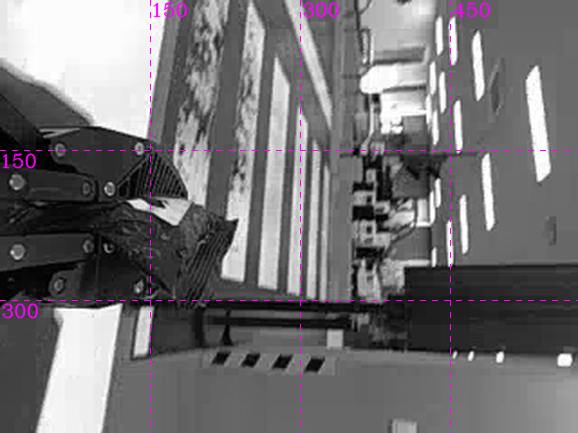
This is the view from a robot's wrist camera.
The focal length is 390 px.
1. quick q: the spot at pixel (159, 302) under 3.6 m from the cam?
yep
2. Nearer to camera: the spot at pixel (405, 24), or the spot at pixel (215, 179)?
spot at pixel (215, 179)
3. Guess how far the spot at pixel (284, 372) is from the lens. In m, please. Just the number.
2.20
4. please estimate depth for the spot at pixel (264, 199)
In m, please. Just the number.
3.50
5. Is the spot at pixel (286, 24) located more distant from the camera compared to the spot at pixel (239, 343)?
yep
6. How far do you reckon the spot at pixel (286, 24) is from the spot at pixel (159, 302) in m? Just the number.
3.67
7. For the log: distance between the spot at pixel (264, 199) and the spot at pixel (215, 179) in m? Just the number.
0.98
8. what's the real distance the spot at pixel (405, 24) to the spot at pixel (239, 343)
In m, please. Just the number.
9.57
